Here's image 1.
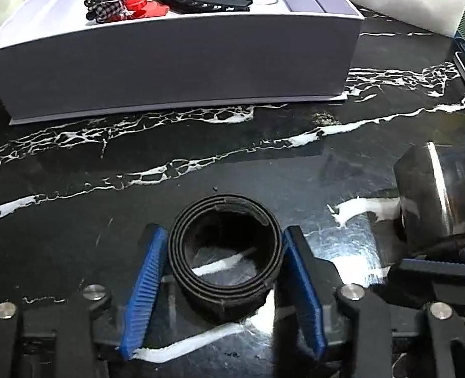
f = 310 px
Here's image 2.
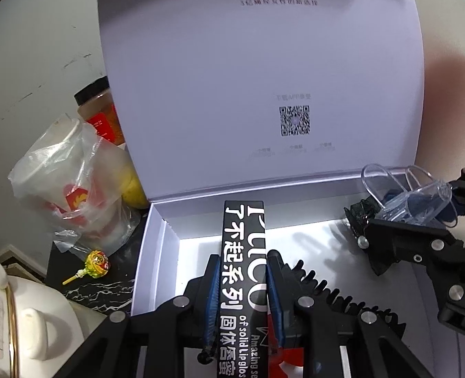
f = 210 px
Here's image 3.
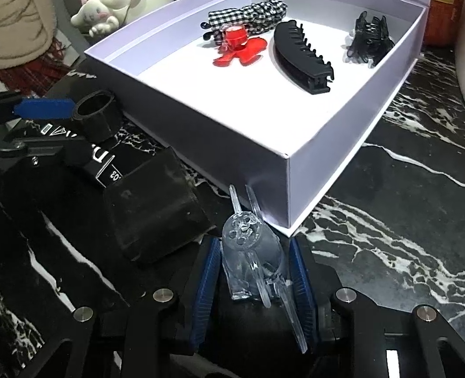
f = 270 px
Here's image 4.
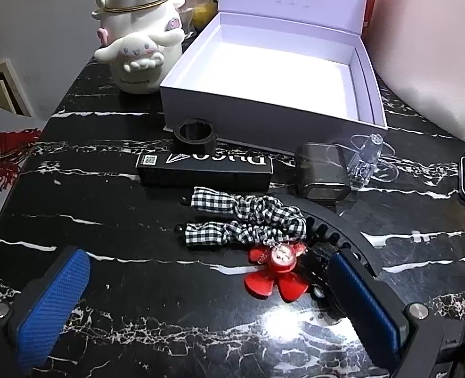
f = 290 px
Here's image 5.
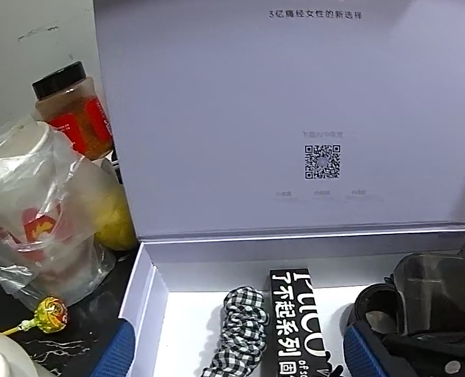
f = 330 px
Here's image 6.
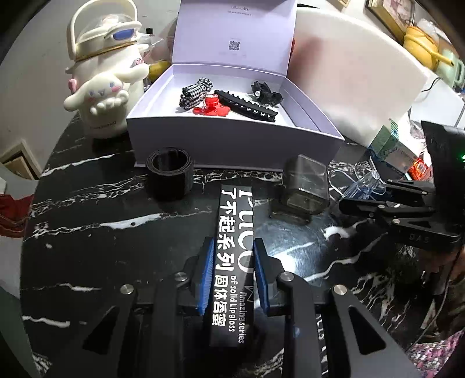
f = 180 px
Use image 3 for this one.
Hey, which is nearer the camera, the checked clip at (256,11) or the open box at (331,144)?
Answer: It's the open box.
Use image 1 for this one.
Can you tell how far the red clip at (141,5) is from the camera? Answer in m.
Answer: It's 0.215 meters away.
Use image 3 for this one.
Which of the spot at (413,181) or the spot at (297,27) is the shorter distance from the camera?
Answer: The spot at (413,181), it seems.
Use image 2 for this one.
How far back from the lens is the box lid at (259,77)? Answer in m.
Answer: That's 0.108 meters.
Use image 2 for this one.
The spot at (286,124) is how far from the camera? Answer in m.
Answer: Looks like 0.123 meters.
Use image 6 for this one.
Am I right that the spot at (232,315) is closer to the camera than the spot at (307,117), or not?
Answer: Yes.
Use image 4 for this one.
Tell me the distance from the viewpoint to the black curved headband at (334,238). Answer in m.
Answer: I'd say 0.224 meters.
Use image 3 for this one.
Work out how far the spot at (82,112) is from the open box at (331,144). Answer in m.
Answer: Straight line: 0.199 meters.
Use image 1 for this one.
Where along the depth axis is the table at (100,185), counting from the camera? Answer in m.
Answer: Roughly 0.147 meters.
